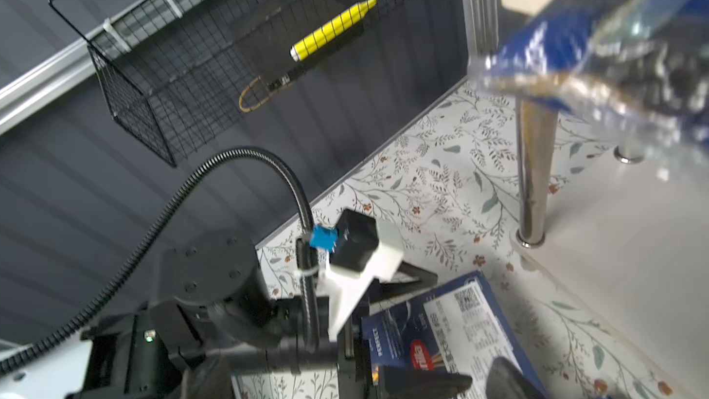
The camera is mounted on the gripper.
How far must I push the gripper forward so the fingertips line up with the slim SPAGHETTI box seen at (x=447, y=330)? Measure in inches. Around 7.3 in forward.
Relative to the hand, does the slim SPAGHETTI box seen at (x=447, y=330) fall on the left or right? Hmm, right.
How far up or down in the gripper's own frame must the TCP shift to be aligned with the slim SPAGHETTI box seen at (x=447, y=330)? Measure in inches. You'd move 7.8 in down.
